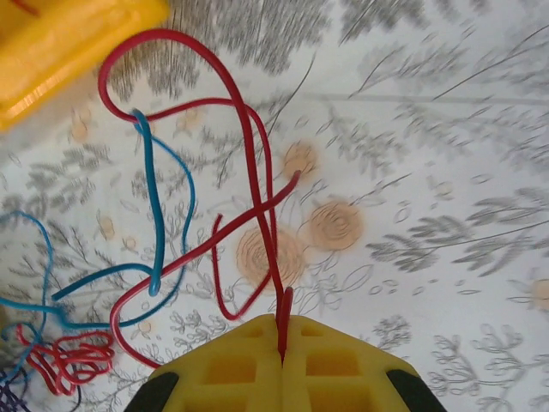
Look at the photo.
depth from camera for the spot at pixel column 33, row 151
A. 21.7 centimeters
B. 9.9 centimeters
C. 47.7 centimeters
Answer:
A. 21.7 centimeters
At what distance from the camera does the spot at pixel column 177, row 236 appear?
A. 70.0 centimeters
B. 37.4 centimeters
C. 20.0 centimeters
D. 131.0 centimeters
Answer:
C. 20.0 centimeters
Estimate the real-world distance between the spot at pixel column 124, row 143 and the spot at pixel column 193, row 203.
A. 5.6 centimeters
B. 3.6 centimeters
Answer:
A. 5.6 centimeters
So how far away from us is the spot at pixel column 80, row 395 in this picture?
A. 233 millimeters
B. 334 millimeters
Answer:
A. 233 millimeters
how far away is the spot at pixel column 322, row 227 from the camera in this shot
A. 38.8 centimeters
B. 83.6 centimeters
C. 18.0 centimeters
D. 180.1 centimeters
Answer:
C. 18.0 centimeters
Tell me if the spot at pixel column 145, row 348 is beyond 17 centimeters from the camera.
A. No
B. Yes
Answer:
B. Yes
